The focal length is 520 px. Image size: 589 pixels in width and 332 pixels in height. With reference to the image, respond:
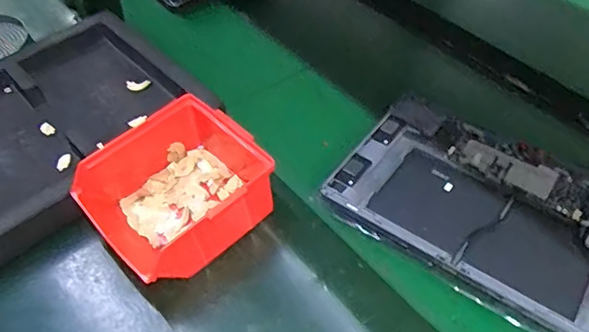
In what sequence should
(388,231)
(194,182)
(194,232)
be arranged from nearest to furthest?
(194,232), (388,231), (194,182)

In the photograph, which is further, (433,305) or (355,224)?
(355,224)

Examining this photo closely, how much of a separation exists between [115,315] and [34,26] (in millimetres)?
457

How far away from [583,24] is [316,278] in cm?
95.6

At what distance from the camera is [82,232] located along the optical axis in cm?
44.5

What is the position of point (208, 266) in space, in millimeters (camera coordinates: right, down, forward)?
(-72, 84, 436)

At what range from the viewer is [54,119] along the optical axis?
0.532 metres

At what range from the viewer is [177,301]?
0.417 meters

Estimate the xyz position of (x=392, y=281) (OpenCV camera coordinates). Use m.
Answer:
(0.078, 0.091, 0.412)

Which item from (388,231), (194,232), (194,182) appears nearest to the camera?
(194,232)

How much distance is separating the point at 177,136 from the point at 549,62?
3.204 feet

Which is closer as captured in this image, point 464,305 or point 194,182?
point 464,305

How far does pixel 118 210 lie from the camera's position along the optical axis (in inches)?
18.46

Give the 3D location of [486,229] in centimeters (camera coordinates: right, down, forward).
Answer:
(16.1, 5.3, 43.4)

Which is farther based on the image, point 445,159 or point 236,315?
point 445,159

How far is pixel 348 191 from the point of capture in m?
0.460

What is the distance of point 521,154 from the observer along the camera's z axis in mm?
489

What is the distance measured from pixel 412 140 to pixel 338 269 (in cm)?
15.6

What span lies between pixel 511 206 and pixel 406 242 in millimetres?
102

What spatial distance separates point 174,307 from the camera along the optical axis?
0.414 m

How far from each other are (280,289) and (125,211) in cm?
16.1

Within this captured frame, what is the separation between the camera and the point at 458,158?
487mm

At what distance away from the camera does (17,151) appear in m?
0.507
